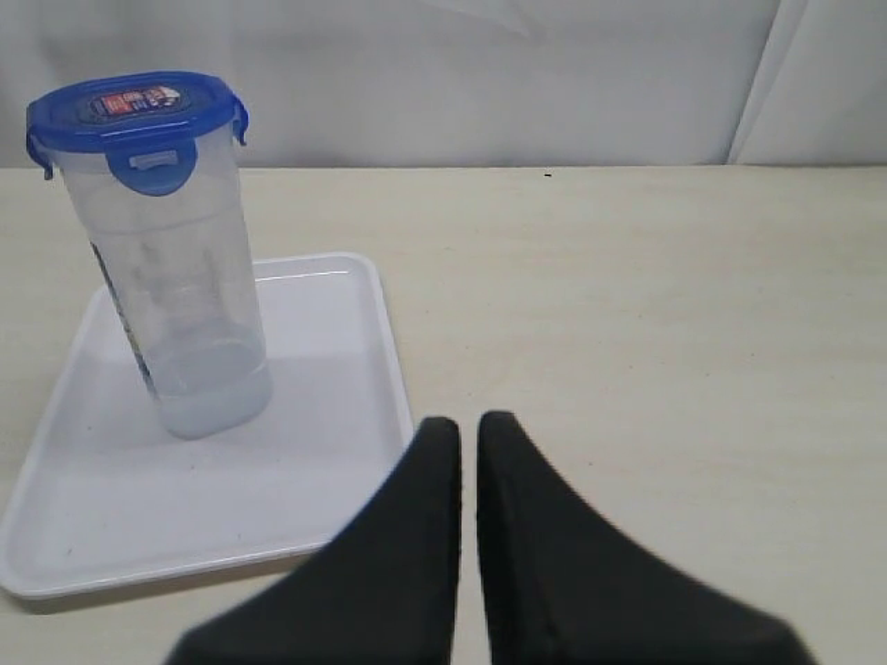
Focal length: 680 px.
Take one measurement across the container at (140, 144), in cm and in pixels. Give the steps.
Real span: about 18.9 cm
Opposite edges: (111, 78), (268, 397)
Span in pixels = sqrt((268 - 111)^2 + (397 - 78)^2) = 356 px
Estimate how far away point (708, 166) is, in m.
0.72
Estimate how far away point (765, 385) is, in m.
0.43
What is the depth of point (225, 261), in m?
0.35
